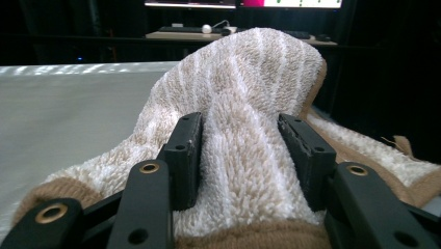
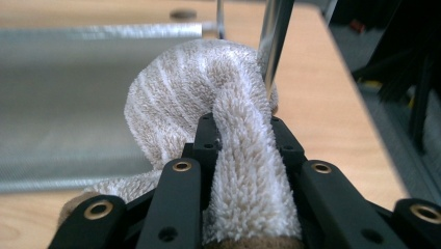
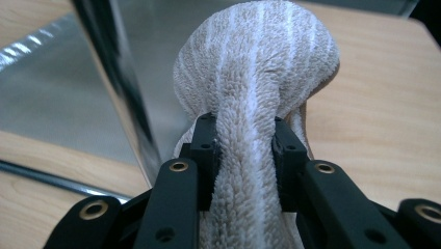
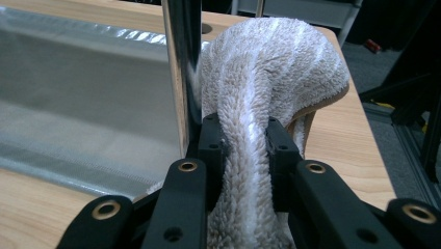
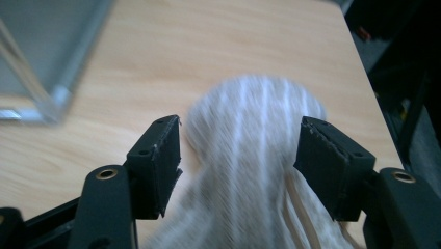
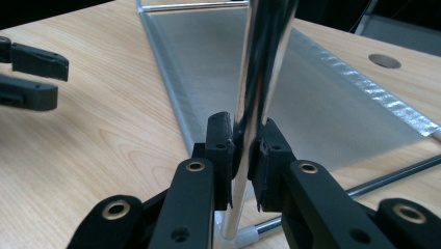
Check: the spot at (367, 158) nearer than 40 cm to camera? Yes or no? yes
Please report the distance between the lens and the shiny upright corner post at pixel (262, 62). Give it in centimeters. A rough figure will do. approximately 6 cm
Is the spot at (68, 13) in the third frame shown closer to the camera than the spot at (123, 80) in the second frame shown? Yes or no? no
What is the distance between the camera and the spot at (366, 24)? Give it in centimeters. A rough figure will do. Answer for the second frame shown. approximately 179 cm
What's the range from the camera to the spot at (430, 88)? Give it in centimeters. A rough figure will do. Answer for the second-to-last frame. approximately 103 cm
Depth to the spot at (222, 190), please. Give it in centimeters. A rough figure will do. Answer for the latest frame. approximately 8 cm
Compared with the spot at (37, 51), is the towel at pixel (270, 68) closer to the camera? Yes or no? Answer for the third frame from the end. yes
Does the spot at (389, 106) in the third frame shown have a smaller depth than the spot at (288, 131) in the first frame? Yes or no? no
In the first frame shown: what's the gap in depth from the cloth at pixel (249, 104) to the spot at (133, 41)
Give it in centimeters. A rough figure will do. approximately 97 cm
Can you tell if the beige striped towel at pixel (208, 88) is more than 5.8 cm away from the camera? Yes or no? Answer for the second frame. yes
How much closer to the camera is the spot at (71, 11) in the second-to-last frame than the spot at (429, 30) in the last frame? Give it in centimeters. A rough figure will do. 95 cm
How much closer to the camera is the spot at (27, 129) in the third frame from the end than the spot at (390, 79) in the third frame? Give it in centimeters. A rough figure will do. 5 cm
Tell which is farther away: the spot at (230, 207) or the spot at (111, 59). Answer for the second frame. the spot at (111, 59)
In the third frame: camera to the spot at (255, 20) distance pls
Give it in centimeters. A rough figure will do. approximately 12 cm
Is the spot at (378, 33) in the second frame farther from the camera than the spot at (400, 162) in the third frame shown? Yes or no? yes
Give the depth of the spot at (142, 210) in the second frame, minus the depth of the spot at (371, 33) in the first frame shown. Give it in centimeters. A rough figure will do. -93 cm
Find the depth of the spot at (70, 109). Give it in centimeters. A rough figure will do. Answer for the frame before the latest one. approximately 20 cm
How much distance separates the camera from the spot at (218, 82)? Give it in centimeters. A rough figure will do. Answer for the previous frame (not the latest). approximately 25 cm
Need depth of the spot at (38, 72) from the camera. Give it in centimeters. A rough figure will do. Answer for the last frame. approximately 20 cm
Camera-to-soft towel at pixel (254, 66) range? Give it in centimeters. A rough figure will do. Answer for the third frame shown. approximately 10 cm
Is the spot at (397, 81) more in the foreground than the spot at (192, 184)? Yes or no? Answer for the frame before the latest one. no
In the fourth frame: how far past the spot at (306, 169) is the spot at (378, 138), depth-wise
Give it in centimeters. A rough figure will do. approximately 104 cm
